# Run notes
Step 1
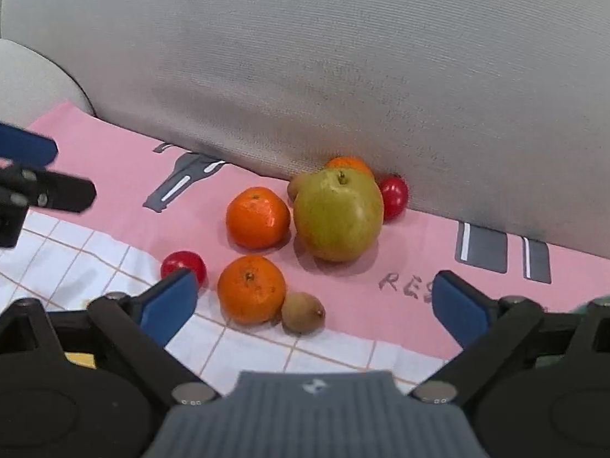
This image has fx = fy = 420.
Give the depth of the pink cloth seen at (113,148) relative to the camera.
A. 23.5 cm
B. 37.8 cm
B
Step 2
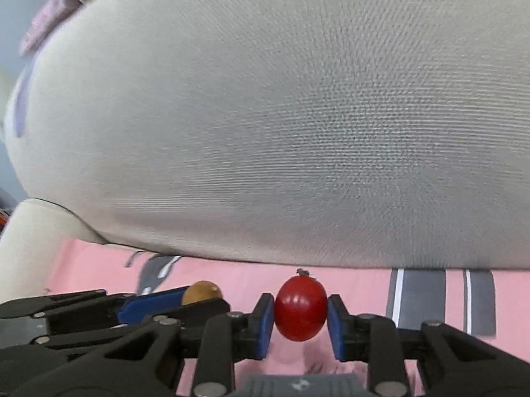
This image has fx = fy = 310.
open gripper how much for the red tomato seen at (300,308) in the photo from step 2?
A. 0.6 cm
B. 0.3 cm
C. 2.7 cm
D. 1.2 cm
C
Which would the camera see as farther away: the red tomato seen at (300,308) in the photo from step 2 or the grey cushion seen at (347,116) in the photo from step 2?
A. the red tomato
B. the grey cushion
B
